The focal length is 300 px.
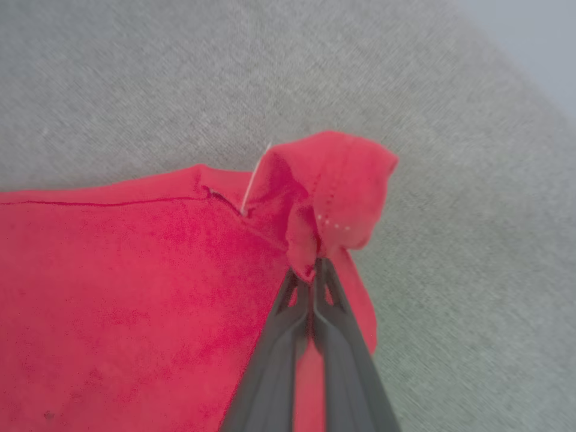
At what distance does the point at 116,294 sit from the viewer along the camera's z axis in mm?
161

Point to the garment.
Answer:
(333,192)

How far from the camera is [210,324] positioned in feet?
0.529

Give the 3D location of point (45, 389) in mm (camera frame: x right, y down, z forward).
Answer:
(-127, 90, 155)

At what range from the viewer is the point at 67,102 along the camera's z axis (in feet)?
0.592

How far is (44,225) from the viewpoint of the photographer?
164mm

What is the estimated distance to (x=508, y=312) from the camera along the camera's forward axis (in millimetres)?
174

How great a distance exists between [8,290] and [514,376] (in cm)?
29.4

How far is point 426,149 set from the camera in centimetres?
18.3

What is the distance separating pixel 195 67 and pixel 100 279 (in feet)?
0.439

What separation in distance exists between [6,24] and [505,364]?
38.2 centimetres

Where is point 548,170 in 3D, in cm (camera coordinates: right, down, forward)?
(17.9, -3.1, 18.8)

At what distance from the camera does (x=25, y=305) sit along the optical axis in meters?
0.157

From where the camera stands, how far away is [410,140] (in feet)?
0.602

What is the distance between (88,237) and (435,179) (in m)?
0.205
